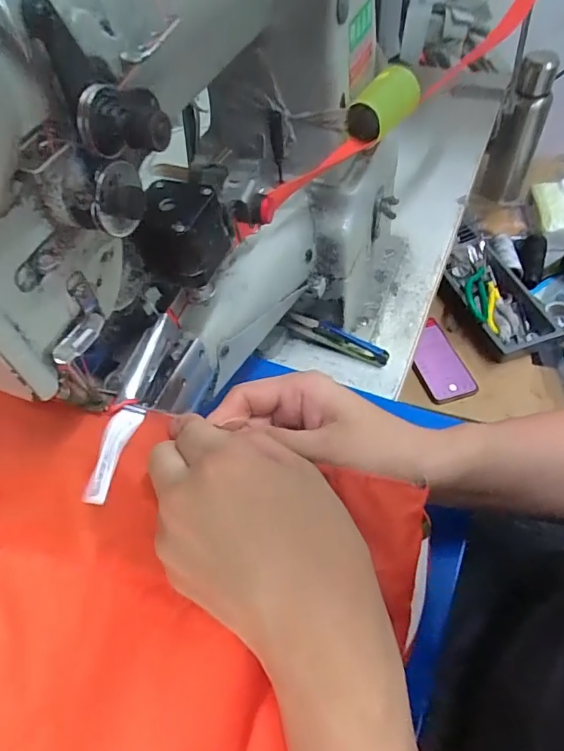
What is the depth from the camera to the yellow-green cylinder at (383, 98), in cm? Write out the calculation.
Edge pixels: (350, 136), (414, 73)
Physical size across the view: about 7.4 cm
Apparent size = sqrt((414 - 350)^2 + (136 - 73)^2) = 90 px
Focal length: about 490 px
Depth = focal length * physical size / apparent size = 490 * 7.4 / 90 = 40.3 cm
